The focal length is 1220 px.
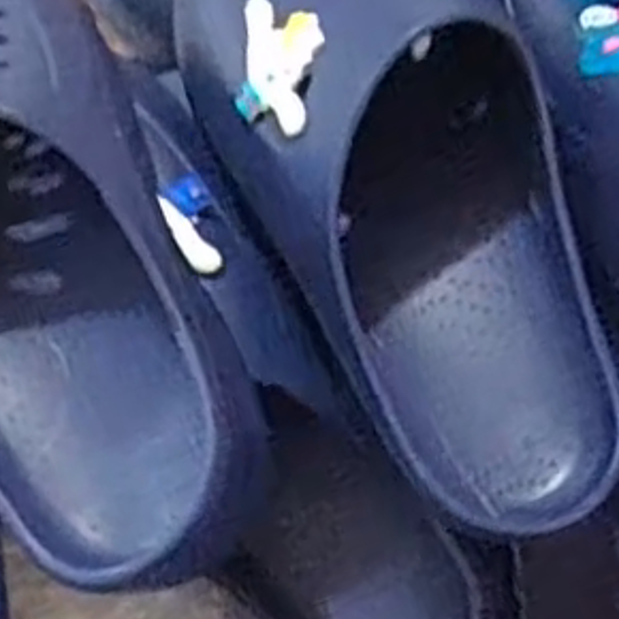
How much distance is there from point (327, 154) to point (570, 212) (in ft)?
0.29

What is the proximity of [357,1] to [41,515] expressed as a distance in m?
0.22

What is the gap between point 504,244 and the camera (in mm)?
458

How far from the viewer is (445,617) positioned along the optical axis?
0.48 m

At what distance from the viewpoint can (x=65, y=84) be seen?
409 mm

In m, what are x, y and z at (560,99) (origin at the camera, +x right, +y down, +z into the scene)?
(0.093, -0.077, 0.455)

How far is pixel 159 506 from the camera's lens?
15.19 inches

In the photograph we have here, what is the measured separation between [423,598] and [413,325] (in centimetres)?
11.4

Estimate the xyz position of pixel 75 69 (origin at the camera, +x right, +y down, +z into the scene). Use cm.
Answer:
(-7.9, -8.1, 42.2)

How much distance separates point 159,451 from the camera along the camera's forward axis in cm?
39.6

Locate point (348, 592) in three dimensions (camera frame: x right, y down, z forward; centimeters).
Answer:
(1.6, 11.4, 48.3)

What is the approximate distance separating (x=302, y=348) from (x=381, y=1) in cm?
12.9

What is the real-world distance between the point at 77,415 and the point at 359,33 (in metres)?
0.17

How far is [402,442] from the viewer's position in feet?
1.37

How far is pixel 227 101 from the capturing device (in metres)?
0.47

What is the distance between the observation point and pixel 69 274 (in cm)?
43.5

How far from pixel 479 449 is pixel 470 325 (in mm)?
47

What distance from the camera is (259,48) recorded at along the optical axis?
0.46 meters
